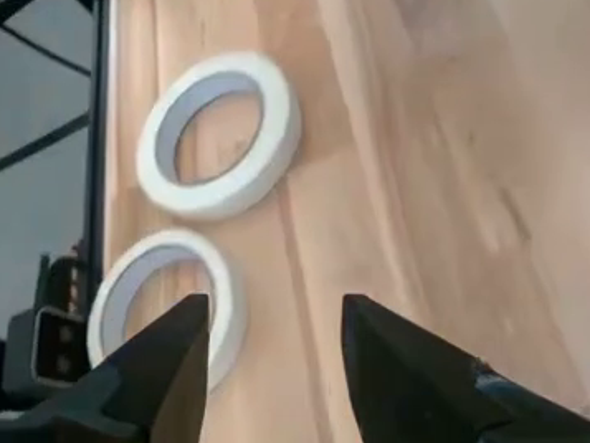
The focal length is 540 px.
Is point (529, 376) in excess of 7in from the lens?
a: Yes
b: No
-> a
How far off is point (311, 402) from whoever took this picture?
a: 10.2in
b: 33.3in
c: 18.4in
d: 60.3in
-> a
Tell me if point (364, 399) is beyond 2in from the camera.
a: No
b: Yes
-> b
Of point (81, 288) and point (328, 258), which lies nearer to the camera?
a: point (328, 258)
b: point (81, 288)
-> a
the depth at point (423, 225)?
a: 7.5in
b: 10.6in
-> b
I want to know how far point (48, 133) is from the camera.
a: 795.2in
b: 367.4in
c: 78.4in
d: 169.8in
-> c
